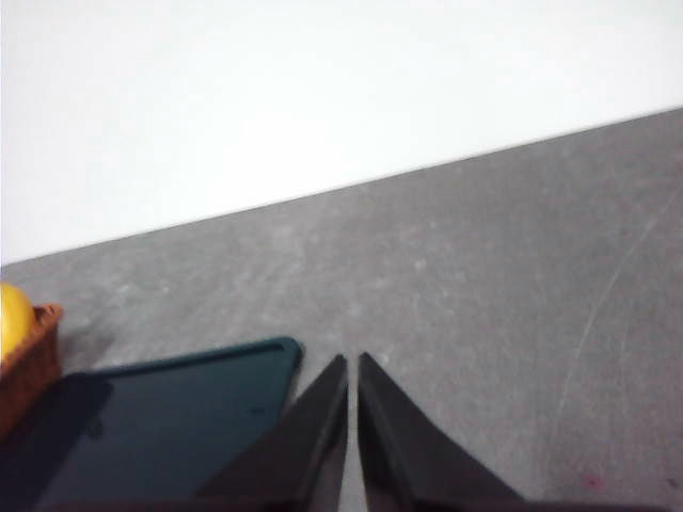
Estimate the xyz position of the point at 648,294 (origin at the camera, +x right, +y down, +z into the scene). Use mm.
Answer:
(219, 30, 356)

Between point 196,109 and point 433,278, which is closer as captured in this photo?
point 433,278

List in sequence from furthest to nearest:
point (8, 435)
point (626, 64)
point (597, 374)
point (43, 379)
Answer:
point (626, 64), point (43, 379), point (8, 435), point (597, 374)

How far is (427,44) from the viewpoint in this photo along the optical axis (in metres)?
0.635

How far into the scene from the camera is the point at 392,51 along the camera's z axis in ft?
2.114

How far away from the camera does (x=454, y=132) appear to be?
2.251 feet

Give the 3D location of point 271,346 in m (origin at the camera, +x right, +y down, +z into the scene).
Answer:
(-0.070, 0.082, 0.428)

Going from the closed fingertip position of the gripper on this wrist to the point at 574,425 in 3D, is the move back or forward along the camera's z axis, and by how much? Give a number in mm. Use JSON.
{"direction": "forward", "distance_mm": 159}

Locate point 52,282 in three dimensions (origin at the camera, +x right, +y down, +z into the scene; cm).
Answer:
(-46.1, 4.3, 75.0)

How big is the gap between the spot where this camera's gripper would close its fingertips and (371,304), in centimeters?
32.6

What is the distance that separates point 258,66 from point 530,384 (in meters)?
0.558

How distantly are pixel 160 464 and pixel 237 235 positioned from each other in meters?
0.395

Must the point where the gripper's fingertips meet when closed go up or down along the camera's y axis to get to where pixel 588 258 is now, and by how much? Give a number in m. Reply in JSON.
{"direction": "up", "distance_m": 0.026}

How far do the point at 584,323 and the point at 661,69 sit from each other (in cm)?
45.2

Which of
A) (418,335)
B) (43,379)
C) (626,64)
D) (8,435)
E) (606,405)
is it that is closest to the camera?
(606,405)

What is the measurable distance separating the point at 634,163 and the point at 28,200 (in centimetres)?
91.8

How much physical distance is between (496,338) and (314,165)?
455 millimetres

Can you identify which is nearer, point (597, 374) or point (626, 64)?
point (597, 374)

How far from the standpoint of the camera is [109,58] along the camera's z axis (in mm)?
696

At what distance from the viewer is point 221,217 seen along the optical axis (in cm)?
79.2

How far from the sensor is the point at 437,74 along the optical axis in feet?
2.137

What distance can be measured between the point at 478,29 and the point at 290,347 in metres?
0.473

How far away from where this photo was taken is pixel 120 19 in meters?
0.668

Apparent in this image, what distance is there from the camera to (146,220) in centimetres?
82.2

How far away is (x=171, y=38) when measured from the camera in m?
0.673

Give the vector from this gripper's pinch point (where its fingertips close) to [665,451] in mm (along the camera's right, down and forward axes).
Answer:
(165, 74, 130)

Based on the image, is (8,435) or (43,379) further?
(43,379)
